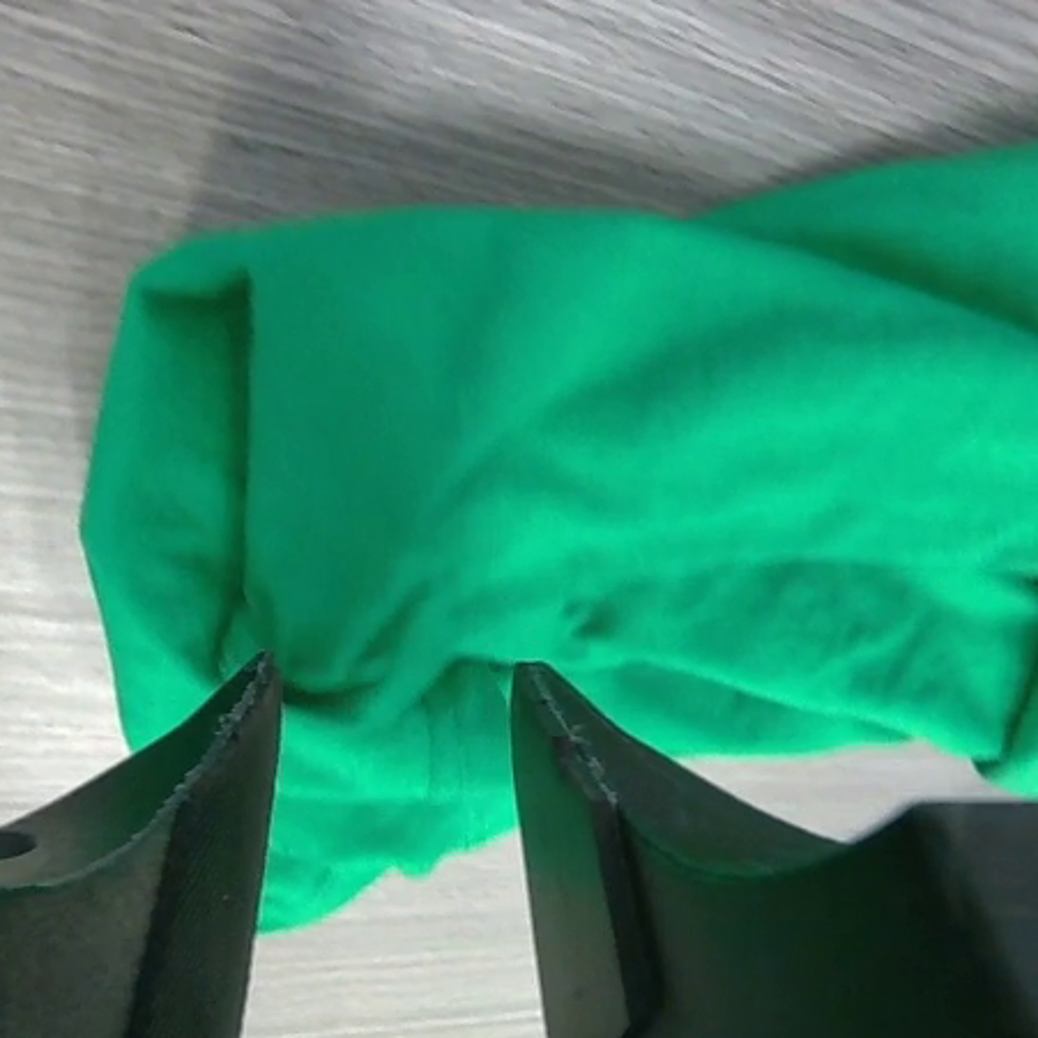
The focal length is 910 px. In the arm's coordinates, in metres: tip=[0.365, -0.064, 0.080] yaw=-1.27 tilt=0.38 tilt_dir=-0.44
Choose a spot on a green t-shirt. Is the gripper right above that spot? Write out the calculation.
Green t-shirt: pixel (792, 466)
Going straight down, the gripper lands at: (352, 538)
Error right in the picture: about 0.100 m
Error up in the picture: about 0.002 m
Picture right, in the arm's axes = (cos(yaw), sin(yaw)) = (cos(-1.27), sin(-1.27)) = (0.296, -0.955)
Picture up, in the arm's axes = (-sin(yaw), cos(yaw)) = (0.955, 0.296)
Move = error right * picture right + error up * picture up = 0.100 * (0.296, -0.955) + 0.002 * (0.955, 0.296) = (0.032, -0.095) m
New position = tip + move = (0.365, -0.064) + (0.032, -0.095) = (0.397, -0.159) m
Length of the move = sqrt(0.032^2 + (-0.095)^2) = 0.100 m
Lined up (within 0.02 m)? 0.100 >= 0.02, so no
